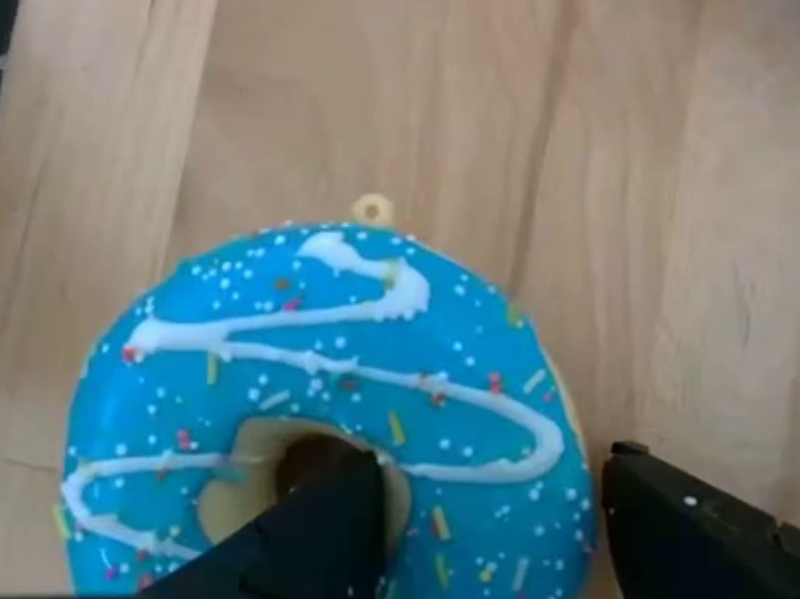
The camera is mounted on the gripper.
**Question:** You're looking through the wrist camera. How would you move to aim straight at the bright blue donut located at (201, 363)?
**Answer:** 4.1 cm left, 2.5 cm up

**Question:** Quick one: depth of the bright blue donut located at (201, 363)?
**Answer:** 8.4 cm

